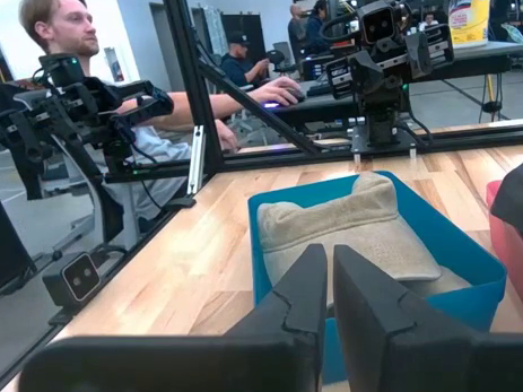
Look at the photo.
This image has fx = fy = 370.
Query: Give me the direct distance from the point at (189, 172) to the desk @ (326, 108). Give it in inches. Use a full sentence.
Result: The distance from the point at (189, 172) to the desk @ (326, 108) is 15.9 inches.
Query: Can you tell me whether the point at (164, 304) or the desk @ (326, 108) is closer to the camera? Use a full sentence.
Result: Comparing the point at (164, 304) with the desk @ (326, 108), the nearer to the camera is the point at (164, 304).
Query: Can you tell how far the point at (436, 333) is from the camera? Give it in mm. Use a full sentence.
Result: The point at (436, 333) sits 56 millimetres from the camera.
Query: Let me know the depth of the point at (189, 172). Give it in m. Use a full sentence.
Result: Looking through the camera, the point at (189, 172) is about 0.780 metres away.
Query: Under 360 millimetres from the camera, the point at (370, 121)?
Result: No.
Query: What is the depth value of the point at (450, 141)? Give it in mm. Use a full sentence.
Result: Seen from the camera, the point at (450, 141) lies at a depth of 673 millimetres.
